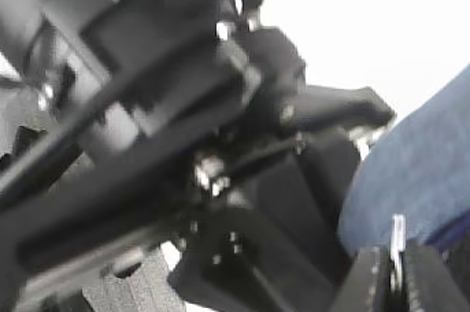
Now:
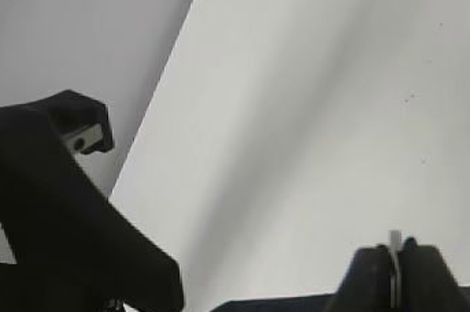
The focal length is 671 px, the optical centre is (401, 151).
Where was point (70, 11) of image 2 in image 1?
out of view
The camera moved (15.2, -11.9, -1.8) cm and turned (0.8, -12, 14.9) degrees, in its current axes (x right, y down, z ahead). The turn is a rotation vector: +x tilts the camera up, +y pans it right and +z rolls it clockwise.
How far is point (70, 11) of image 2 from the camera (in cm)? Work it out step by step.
Match in image 1: out of view, so can't triangulate
Depth ≈ 71.7 cm
